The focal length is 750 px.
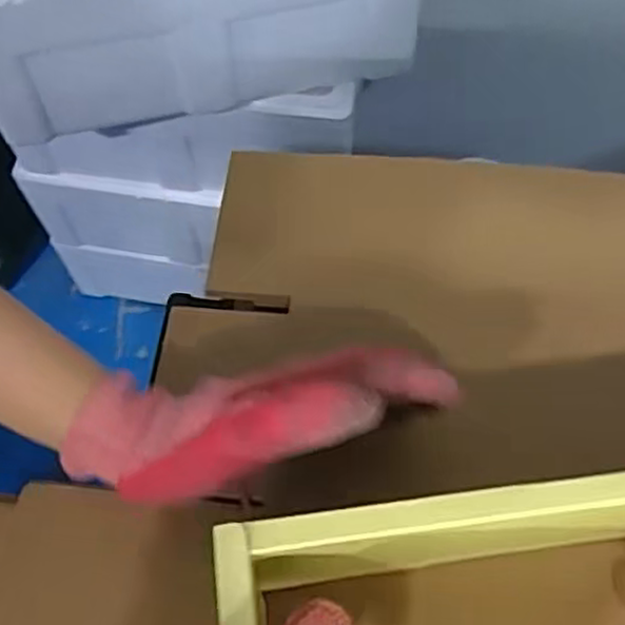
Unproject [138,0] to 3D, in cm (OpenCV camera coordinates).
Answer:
(-16.5, -29.6, 69.7)

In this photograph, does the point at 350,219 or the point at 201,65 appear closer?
the point at 350,219

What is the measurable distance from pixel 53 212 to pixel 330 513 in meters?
1.052

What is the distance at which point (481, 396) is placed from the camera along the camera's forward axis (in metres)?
0.391

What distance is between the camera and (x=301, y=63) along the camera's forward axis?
2.700 ft

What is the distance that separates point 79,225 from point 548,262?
940 mm

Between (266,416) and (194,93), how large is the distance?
0.631 m

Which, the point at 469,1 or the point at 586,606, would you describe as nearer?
the point at 586,606

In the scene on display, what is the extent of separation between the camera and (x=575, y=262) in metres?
0.411

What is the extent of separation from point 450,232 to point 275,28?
43.9cm

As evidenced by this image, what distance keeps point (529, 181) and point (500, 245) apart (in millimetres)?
47

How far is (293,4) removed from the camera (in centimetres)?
73.8

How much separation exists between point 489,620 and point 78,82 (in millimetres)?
670

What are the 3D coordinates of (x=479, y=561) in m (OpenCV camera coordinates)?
(0.074, 0.111, 0.343)

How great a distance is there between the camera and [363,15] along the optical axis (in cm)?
76.8

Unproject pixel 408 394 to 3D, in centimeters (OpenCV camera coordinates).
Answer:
(3.9, 3.4, 31.4)

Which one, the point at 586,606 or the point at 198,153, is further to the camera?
the point at 198,153

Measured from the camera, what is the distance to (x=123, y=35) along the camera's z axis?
728mm

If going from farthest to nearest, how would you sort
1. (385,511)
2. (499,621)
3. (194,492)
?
(499,621)
(194,492)
(385,511)

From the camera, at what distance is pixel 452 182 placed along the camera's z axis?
1.420 ft

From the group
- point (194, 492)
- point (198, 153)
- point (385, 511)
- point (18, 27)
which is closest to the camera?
point (385, 511)

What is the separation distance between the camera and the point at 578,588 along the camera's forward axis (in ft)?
1.117

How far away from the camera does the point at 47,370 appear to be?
307 mm
